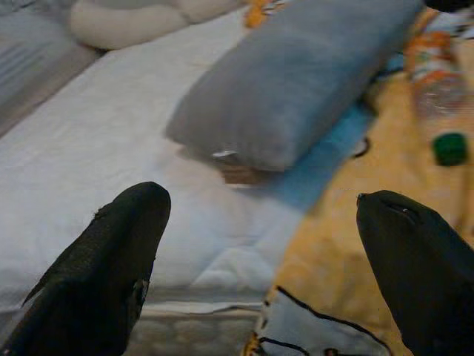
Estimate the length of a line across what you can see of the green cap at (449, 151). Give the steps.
True size ≈ 3.2 cm
Opposite edges: (448, 133), (451, 165)
Size in pixels = √((451 - 448)² + (165 - 133)²) = 32 px
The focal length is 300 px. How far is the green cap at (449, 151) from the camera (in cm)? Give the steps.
Depth = focal length · true size / size in pixels = 300 · 3.2 / 32 = 30.0 cm
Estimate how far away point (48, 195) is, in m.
0.577
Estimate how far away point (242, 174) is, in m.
0.383
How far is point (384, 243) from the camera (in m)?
0.087
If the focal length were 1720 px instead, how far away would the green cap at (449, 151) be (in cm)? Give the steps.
Depth = focal length · true size / size in pixels = 1720 · 3.2 / 32 = 172.0 cm
